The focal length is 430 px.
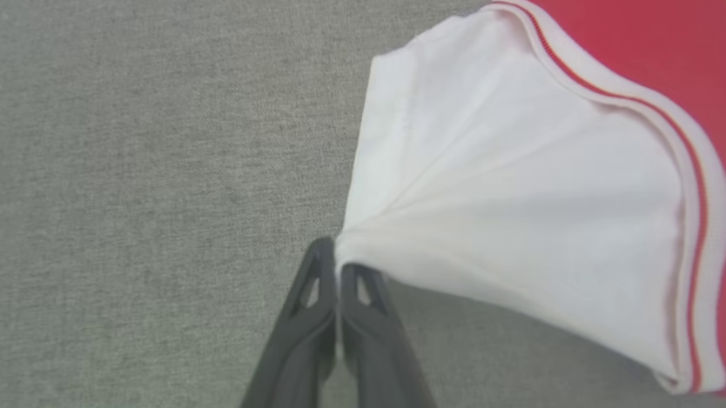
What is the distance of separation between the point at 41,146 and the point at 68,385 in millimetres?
101

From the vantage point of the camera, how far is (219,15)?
204 mm

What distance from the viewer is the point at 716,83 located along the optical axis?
0.176 m

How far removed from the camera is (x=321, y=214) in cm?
15.7

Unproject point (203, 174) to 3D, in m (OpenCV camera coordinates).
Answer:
(-0.062, -0.012, 0.166)

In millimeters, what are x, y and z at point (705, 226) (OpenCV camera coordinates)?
(123, 8, 149)

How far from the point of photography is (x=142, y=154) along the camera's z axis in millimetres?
171

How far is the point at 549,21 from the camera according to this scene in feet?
0.626

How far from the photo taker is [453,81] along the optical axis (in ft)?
0.569

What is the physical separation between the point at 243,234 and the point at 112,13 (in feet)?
0.479

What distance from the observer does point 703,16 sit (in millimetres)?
193

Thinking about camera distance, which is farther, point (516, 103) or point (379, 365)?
point (516, 103)

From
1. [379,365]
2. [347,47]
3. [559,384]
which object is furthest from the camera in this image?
[347,47]

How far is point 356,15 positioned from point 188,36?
0.079 metres

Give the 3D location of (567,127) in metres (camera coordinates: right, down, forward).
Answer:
(0.079, -0.030, 0.165)

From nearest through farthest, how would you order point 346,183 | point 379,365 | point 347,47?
point 379,365, point 346,183, point 347,47

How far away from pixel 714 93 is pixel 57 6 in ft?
1.037

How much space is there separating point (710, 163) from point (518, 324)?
98 millimetres

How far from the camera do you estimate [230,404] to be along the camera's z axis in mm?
134

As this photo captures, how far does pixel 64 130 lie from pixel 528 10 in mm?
209

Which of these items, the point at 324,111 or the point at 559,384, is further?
the point at 324,111

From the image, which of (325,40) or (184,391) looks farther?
(325,40)

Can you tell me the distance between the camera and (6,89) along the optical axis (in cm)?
19.4
